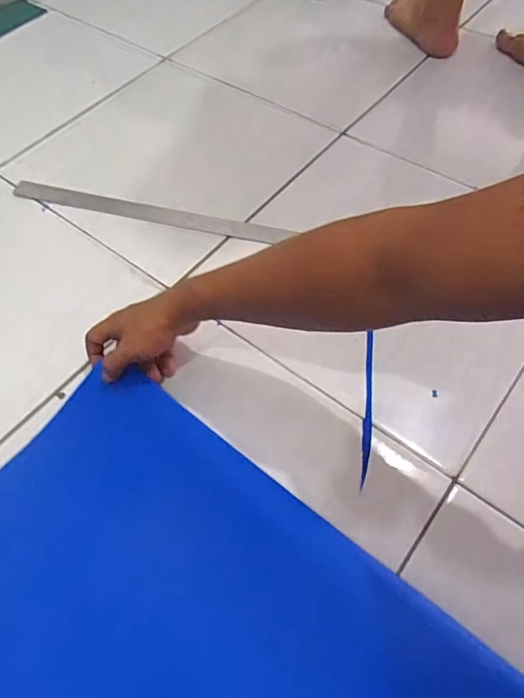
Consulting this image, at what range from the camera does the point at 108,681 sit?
1.413ft

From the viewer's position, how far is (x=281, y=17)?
0.965 metres

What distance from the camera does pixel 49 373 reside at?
0.587 metres

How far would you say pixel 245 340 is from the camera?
0.593 m

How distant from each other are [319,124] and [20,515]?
2.326ft

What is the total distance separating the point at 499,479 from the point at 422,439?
0.268 ft

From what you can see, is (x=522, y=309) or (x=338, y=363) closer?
(x=522, y=309)

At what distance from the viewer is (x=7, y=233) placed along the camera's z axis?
0.707 metres

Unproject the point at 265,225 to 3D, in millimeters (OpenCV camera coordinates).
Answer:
(4, -172, 685)

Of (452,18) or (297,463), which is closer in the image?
(297,463)

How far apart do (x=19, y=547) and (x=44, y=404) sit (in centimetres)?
15.9

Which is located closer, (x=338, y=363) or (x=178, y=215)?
(x=338, y=363)

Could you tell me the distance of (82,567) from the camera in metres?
0.473

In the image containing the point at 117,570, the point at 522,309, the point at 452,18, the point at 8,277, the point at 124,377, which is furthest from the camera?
the point at 452,18

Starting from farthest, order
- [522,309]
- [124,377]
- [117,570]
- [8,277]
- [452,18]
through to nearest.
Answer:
1. [452,18]
2. [8,277]
3. [124,377]
4. [117,570]
5. [522,309]

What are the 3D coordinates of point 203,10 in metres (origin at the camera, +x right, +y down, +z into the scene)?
(-0.144, -0.819, 1.176)

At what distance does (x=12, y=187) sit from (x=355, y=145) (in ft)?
1.729

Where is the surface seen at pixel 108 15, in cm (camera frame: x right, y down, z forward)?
(-37.5, -81.1, 117.9)

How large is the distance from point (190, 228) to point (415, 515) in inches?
18.06

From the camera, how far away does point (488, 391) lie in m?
0.548

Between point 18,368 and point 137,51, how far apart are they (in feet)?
2.341

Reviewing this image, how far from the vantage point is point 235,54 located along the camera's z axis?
3.105 ft

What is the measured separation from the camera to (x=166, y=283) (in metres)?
0.647
